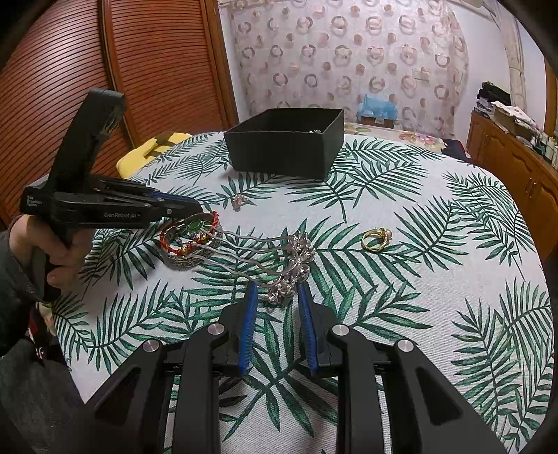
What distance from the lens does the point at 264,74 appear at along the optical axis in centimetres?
177.1

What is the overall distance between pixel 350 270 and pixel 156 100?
113.9cm

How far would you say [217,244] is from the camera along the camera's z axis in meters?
0.18

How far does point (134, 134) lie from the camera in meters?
0.73

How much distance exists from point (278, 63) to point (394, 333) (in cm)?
233.6

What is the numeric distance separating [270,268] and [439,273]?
13.5cm

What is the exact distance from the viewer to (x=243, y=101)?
2054mm

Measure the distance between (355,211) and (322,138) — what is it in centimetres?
8.0

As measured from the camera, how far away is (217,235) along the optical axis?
0.624 feet

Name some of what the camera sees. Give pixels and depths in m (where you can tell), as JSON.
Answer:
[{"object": "yellow chair", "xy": [146, 154], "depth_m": 0.631}, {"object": "red cord bracelet", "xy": [188, 241]}, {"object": "silver bangle", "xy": [190, 262]}, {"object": "pink flower brooch", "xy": [239, 201], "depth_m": 0.222}, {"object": "silver hair comb", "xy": [300, 272], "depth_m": 0.147}, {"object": "black box", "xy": [283, 154], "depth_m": 0.232}]

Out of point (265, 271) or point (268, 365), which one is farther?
point (265, 271)

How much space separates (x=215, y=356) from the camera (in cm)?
6.8

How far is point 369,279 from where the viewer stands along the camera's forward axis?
14.0cm

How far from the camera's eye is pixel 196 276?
16.4 centimetres

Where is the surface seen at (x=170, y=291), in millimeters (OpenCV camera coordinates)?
(-88, 45, 155)

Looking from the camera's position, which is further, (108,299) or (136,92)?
(136,92)

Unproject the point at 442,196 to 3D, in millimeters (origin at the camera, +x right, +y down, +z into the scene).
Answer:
(188, -44, 191)

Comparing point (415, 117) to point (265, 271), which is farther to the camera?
point (415, 117)
